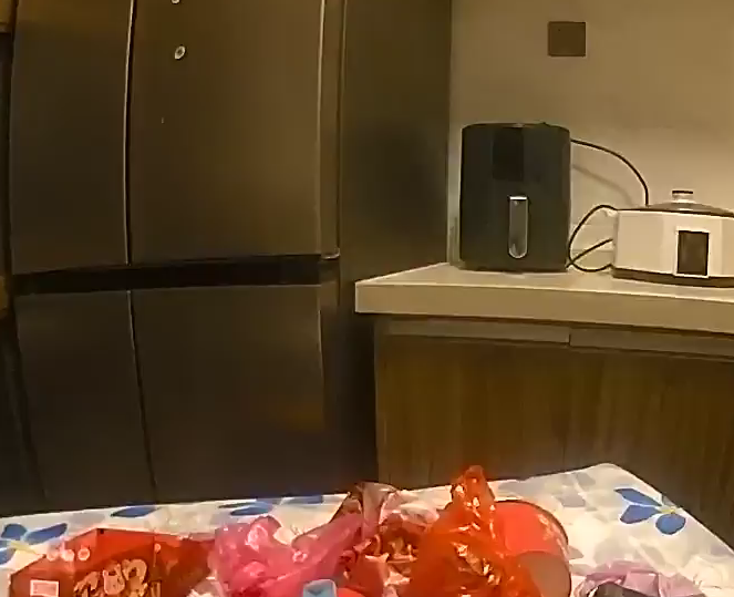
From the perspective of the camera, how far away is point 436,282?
106.3 cm

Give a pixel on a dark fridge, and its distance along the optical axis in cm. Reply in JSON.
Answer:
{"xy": [212, 143], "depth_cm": 102.5}

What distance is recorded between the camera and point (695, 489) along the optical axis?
938 mm

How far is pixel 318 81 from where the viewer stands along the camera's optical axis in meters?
0.955

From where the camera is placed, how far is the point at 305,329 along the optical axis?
1.004 metres

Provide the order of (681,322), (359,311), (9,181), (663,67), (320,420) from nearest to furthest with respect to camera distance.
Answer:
1. (681,322)
2. (320,420)
3. (359,311)
4. (9,181)
5. (663,67)

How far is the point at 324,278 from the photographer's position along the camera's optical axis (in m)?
1.004

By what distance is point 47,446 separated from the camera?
4.101 feet

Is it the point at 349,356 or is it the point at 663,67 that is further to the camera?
the point at 663,67

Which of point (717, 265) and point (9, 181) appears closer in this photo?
point (717, 265)

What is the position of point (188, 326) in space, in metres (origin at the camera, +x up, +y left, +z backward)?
(-0.036, 0.286, -1.076)

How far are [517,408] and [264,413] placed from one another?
1.294ft

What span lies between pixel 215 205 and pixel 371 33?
38.3 centimetres

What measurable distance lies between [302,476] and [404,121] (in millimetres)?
678

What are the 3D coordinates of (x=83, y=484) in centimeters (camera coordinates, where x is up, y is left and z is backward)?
(-32.9, 56.4, -122.1)

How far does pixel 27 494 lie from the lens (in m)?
1.349

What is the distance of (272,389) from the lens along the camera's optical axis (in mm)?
1036

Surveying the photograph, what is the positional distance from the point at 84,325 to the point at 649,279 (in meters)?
1.019
